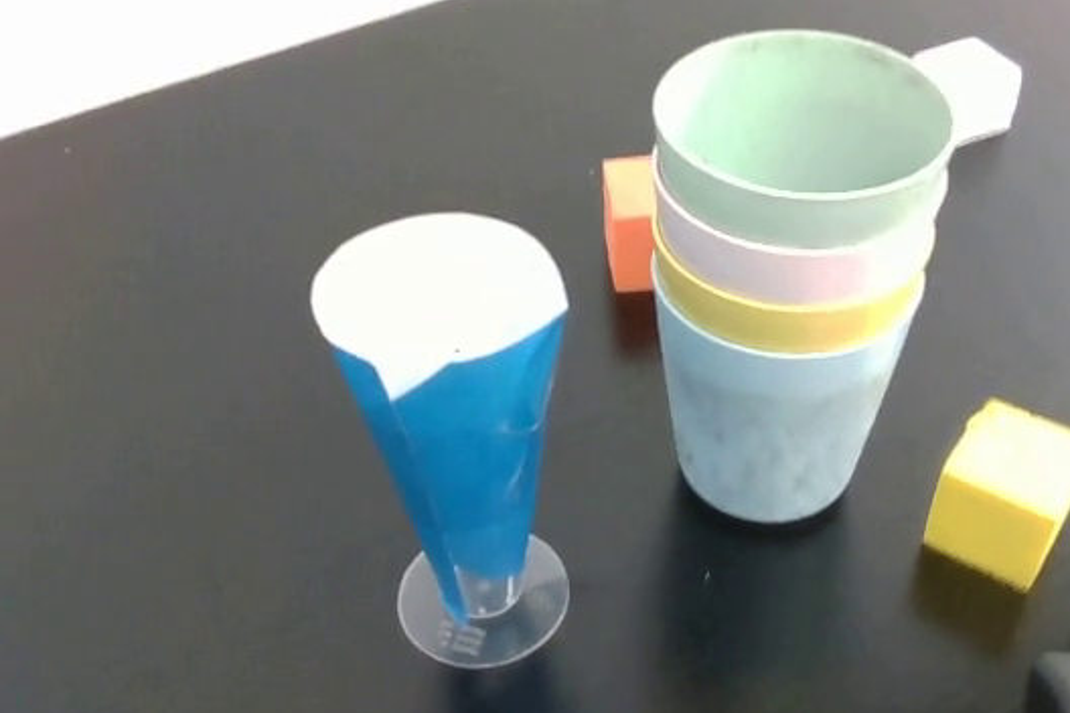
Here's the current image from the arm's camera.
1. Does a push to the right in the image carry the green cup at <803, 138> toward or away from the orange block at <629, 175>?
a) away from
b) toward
a
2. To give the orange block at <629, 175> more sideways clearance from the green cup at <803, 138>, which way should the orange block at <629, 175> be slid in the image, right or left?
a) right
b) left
b
